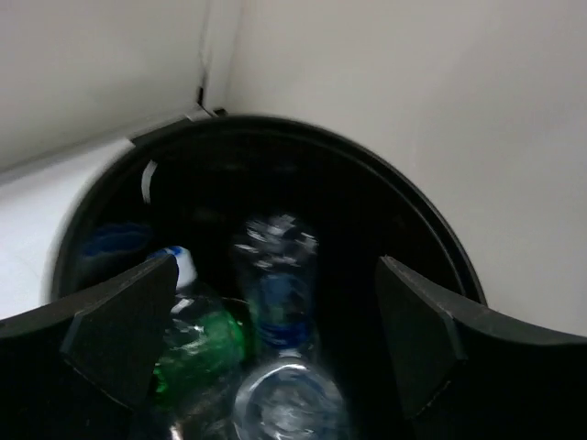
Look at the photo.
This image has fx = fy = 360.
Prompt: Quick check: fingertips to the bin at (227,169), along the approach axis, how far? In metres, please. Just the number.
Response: 0.118

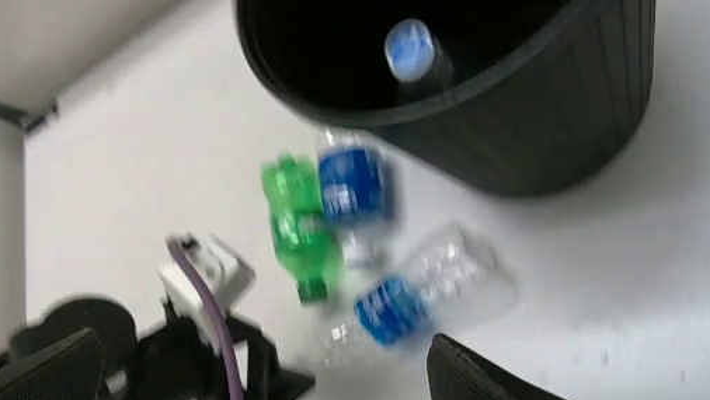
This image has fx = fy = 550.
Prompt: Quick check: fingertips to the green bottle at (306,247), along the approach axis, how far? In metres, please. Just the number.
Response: 0.302

